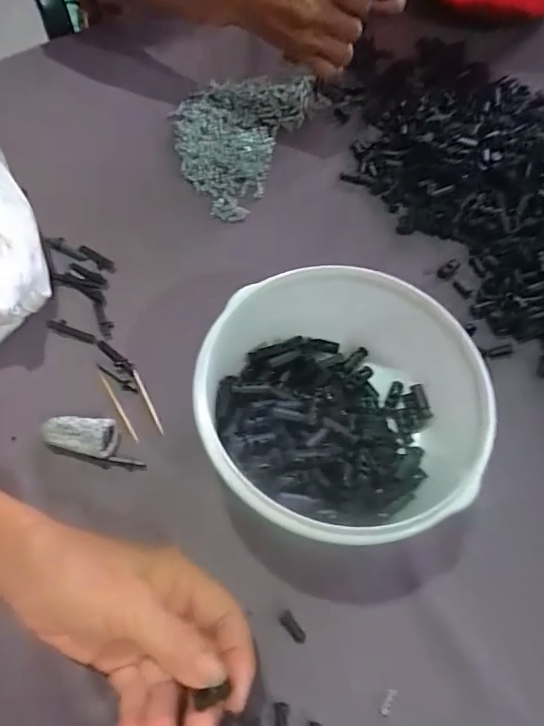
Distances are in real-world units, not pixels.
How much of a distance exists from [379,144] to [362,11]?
0.335 feet

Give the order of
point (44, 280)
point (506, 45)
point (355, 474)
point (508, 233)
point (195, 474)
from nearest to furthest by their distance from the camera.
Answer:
point (355, 474), point (195, 474), point (44, 280), point (508, 233), point (506, 45)

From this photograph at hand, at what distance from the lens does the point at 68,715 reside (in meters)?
0.250

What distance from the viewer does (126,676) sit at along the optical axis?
9.51 inches

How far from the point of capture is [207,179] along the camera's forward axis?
426mm

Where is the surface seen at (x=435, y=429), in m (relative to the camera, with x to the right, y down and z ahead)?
(0.113, 0.047, 0.336)

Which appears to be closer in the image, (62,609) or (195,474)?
(62,609)

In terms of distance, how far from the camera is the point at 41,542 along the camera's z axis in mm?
232

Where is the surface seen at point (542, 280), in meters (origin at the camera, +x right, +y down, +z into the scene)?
(0.208, -0.063, 0.380)

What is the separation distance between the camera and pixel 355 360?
13.79 inches

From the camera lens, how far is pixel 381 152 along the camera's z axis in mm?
447

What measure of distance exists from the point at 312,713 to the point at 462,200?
1.270 ft

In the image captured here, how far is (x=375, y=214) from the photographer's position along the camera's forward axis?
42.5 cm

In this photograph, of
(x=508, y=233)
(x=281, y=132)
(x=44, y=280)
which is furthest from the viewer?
(x=281, y=132)

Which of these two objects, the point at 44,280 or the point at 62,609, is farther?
the point at 44,280

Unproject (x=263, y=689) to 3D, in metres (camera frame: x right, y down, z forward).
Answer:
(-0.005, 0.182, 0.262)

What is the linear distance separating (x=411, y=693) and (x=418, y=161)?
1.306ft

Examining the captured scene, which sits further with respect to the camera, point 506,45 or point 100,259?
point 506,45

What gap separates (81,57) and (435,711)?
0.631 m

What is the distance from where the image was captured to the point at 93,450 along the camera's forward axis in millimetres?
304

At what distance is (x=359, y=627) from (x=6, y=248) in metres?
0.339

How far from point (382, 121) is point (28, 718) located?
0.525m

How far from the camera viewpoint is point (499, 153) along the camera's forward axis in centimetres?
41.7
